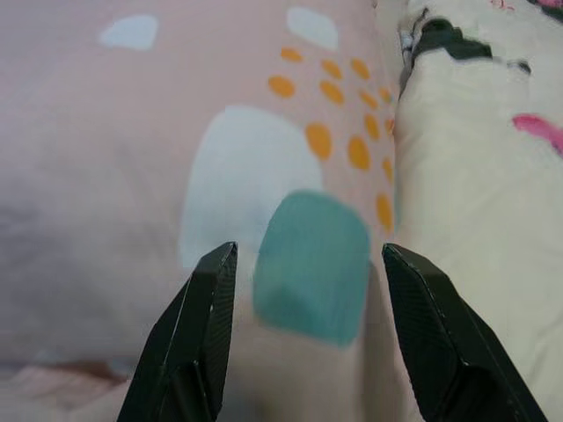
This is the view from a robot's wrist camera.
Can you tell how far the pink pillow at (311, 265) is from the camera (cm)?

11.5 centimetres

